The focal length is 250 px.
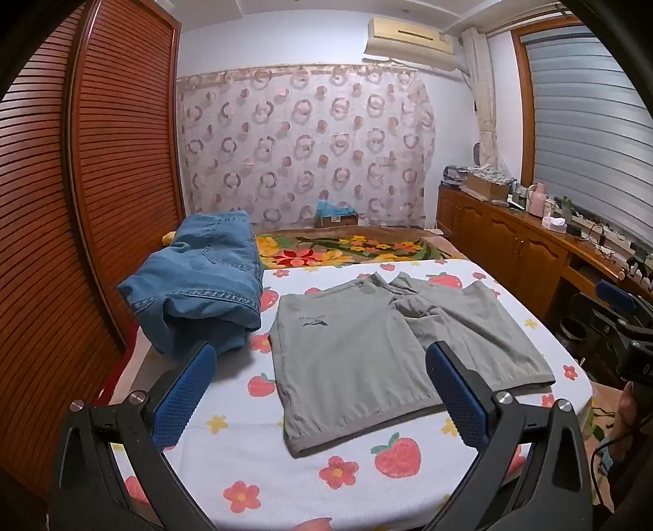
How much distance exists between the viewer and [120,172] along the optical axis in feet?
2.038

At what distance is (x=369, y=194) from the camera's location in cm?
209.1

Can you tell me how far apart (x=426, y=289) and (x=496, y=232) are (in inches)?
57.69

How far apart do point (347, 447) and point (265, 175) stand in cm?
208.5

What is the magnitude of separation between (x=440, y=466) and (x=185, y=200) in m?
2.401

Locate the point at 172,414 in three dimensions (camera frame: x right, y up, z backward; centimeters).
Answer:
(-5.0, -4.7, -6.5)

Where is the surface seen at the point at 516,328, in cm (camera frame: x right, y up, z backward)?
(32.4, -8.8, -31.8)

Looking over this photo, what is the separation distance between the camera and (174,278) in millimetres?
247

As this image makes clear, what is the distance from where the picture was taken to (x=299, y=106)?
1.719 meters

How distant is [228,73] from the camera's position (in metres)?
1.507

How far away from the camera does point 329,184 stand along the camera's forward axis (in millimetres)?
2050

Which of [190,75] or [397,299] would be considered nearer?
[397,299]

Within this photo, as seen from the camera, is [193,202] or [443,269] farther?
[193,202]

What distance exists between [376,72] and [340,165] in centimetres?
93.5

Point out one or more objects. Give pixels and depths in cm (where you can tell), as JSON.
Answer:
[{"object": "floral blanket", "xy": [347, 247], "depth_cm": 134.8}, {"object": "wooden cabinet", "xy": [510, 241], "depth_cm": 128.9}, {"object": "wooden slatted wardrobe", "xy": [82, 204]}, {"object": "white strawberry-print sheet", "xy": [245, 462], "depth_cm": 18.1}]

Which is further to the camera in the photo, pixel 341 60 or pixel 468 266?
pixel 341 60

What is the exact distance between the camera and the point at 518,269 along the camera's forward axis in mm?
1227

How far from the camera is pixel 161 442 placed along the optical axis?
0.054m
